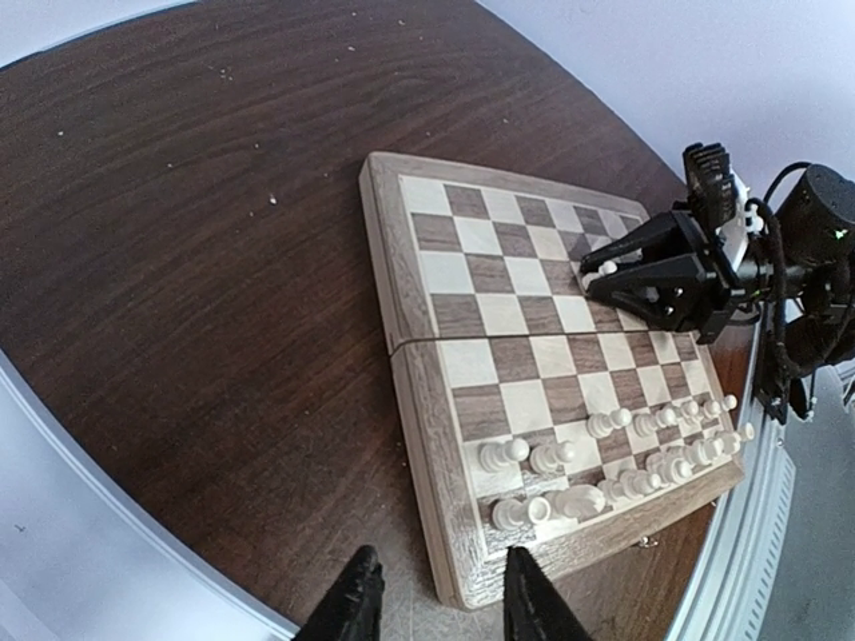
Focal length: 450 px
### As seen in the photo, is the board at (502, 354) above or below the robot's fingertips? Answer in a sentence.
In the photo, the board at (502, 354) is above the robot's fingertips.

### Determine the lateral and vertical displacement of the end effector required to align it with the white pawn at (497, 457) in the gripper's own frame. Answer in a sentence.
It's 27 mm to the right and 60 mm down in the gripper's frame.

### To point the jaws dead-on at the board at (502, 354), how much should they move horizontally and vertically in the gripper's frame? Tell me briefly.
You'd move 34 mm to the right and 32 mm down.

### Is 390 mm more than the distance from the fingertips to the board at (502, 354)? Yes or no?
yes

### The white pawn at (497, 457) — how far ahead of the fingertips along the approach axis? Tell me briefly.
About 111 mm, forward only.

